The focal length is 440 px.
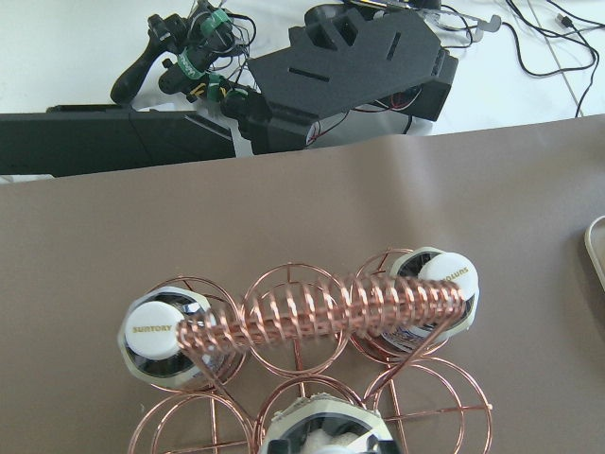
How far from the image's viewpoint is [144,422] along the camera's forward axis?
0.508 m

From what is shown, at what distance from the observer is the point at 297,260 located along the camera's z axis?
57.6 cm

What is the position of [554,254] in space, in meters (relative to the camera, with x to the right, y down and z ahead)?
(0.320, 0.032, 0.558)

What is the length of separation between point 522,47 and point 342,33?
0.364 m

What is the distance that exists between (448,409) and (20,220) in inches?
24.30

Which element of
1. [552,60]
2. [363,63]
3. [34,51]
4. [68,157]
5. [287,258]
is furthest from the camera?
[34,51]

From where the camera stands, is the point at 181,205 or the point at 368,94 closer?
the point at 181,205

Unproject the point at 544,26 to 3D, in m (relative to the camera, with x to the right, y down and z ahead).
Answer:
(0.469, -0.393, 0.848)

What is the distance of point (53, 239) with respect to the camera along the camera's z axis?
608 millimetres

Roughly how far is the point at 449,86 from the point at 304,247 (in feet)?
1.184

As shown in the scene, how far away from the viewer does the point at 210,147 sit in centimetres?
75.0

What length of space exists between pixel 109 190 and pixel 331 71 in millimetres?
376

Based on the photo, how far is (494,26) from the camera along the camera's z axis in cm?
85.2

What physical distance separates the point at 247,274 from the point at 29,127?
43.9cm

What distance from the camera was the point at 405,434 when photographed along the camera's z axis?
48.8 centimetres

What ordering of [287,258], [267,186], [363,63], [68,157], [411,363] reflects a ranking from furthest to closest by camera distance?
[68,157], [363,63], [267,186], [287,258], [411,363]

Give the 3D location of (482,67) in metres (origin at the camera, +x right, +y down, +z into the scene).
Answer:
(0.332, -0.300, 0.813)

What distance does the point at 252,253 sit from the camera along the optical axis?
58.3cm

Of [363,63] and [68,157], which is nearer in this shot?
[363,63]

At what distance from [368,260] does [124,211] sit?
345 millimetres

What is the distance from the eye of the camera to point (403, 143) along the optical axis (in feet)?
2.059

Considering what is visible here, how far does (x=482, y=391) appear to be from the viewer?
50.1 cm

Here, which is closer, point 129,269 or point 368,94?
point 129,269
